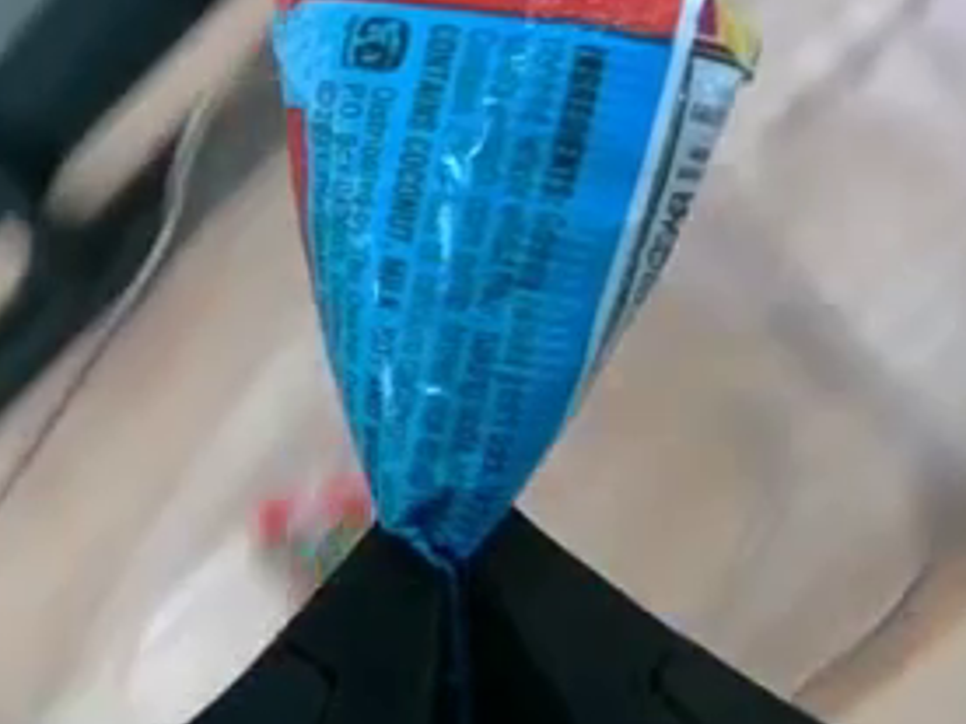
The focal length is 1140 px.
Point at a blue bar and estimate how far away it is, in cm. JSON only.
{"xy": [491, 173], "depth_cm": 8.5}
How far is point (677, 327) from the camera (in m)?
0.315
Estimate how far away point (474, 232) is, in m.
0.086
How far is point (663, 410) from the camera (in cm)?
31.5
